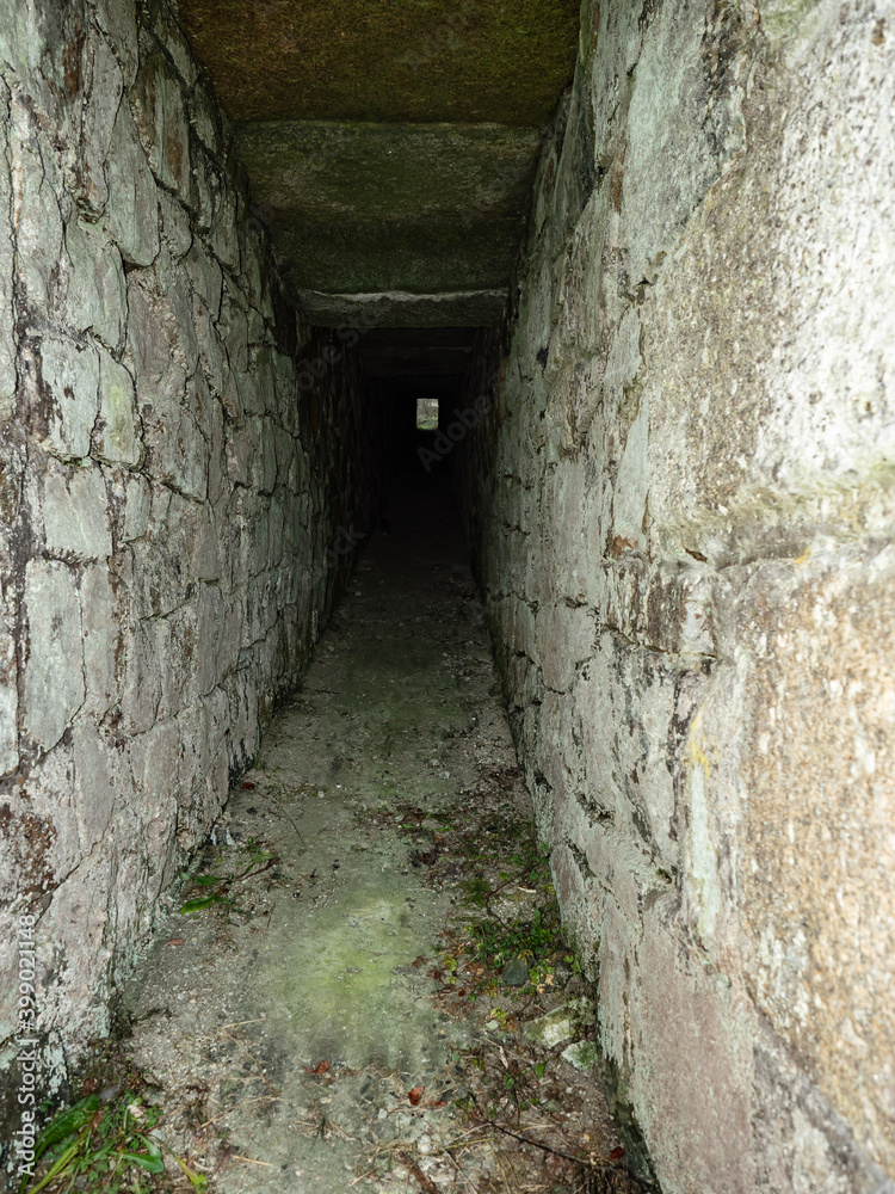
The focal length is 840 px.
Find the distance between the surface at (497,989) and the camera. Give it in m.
Depth: 1.76 m.
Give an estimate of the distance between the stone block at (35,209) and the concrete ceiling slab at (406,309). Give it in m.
The distance is about 1.85 m.
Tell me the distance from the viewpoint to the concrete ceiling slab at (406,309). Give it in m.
Estimated at 3.05 m.
